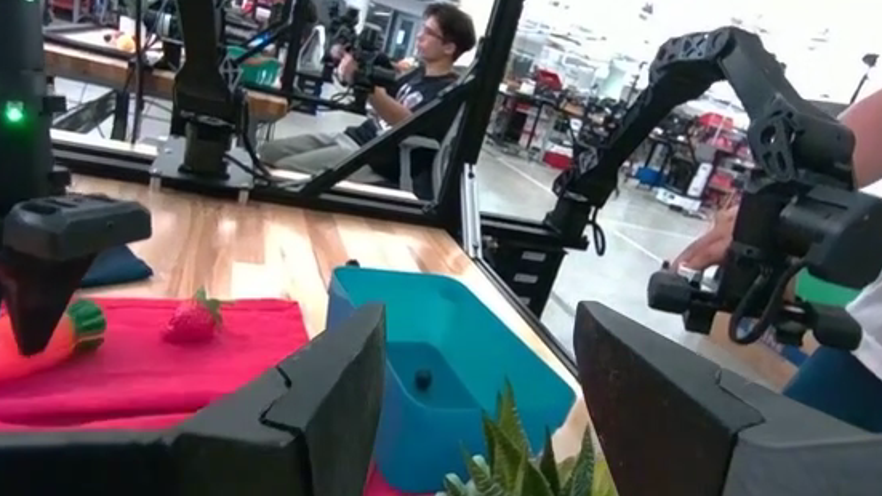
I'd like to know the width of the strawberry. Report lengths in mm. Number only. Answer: 34
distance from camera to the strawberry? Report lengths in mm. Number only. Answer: 393
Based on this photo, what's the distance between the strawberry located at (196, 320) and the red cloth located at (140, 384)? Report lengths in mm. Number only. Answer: 71
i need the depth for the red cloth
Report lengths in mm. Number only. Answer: 329
